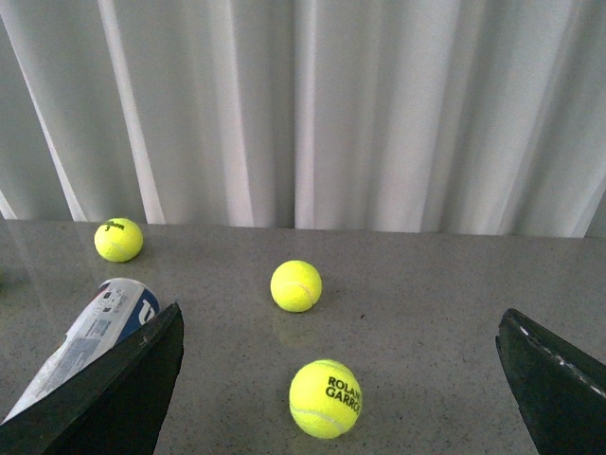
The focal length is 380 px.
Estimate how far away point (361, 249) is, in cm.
64.8
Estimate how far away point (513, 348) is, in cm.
9.2
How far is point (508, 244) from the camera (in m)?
0.67
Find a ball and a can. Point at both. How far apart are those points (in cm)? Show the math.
Ball: at (325, 397), depth ≈ 33.2 cm
Can: at (125, 303), depth ≈ 42.1 cm
Difference in the image plane ≈ 22.9 cm
Depth difference = 42.1 - 33.2 = 8.9 cm
Distance = √(difference in the image plane² + depth difference²) = √(22.9² + 8.9²) = 24.6 cm
